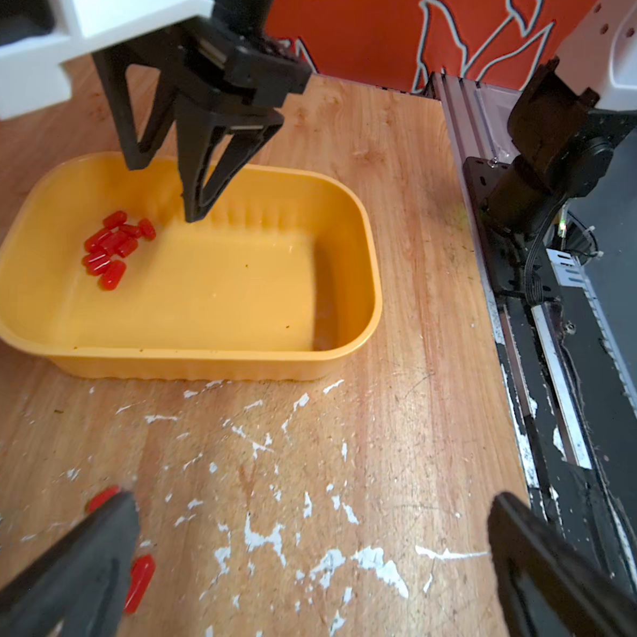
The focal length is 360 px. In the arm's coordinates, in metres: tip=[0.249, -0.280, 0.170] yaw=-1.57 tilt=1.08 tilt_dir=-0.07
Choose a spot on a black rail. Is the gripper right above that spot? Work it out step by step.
Black rail: at (556, 383)
Going straight down, the gripper lands at: (274, 542)
Offset right in the picture ~ 0.241 m
Offset up in the picture ~ 0.114 m
Picture right, in the arm's axes = (cos(yaw), sin(yaw)) = (cos(-1.57), sin(-1.57)) = (0.001, -1.000)
Picture up, in the arm's axes = (-sin(yaw), cos(yaw)) = (1.000, 0.001)
Move = offset right * picture right + offset up * picture up = 0.241 * (0.001, -1.000) + 0.114 * (1.000, 0.001) = (0.114, -0.241) m
Goal = tip + move = (0.249, -0.280) + (0.114, -0.241) = (0.363, -0.521) m
Length of the move = sqrt(0.114**2 + (-0.241)**2) = 0.267 m
Lined up (within 0.02 m)? 0.267 >= 0.02, so no
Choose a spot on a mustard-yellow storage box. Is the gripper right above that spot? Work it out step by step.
Mustard-yellow storage box: at (177, 366)
Going straight down, the gripper lands at: (274, 542)
Offset right in the picture ~ -0.069 m
Offset up in the picture ~ 0.088 m
Picture right, in the arm's axes = (cos(yaw), sin(yaw)) = (cos(-1.57), sin(-1.57)) = (0.001, -1.000)
Picture up, in the arm's axes = (-sin(yaw), cos(yaw)) = (1.000, 0.001)
Move = offset right * picture right + offset up * picture up = -0.069 * (0.001, -1.000) + 0.088 * (1.000, 0.001) = (0.088, 0.069) m
Goal = tip + move = (0.249, -0.280) + (0.088, 0.069) = (0.337, -0.211) m
Length of the move = sqrt(0.088**2 + 0.069**2) = 0.112 m
Lined up (within 0.02 m)? 0.112 >= 0.02, so no
